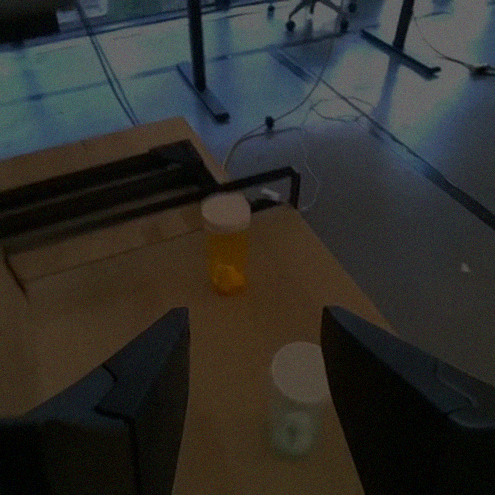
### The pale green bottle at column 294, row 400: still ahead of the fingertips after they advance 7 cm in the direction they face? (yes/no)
No.

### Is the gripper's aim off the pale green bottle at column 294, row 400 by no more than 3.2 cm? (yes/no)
No.

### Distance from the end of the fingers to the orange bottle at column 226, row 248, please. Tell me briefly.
That's about 14.5 cm.

